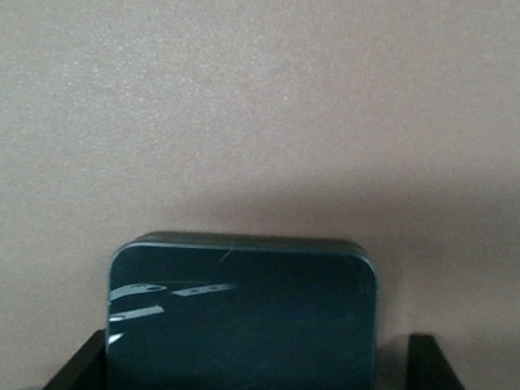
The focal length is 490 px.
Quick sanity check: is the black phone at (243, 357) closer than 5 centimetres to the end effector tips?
yes
